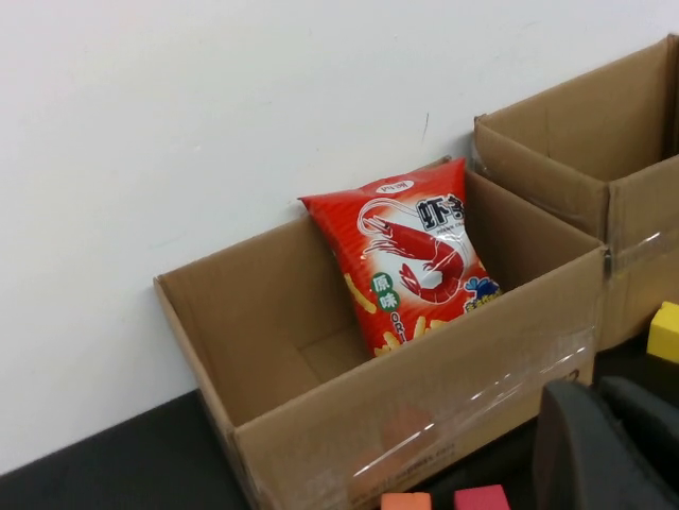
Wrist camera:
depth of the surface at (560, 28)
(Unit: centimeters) 64.5 centimeters
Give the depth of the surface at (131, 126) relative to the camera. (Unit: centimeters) 50.0 centimeters
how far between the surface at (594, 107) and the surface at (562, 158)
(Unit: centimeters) 6.0 centimeters
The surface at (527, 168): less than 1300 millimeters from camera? yes
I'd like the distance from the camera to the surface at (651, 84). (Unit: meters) 0.696 meters
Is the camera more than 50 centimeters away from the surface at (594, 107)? yes
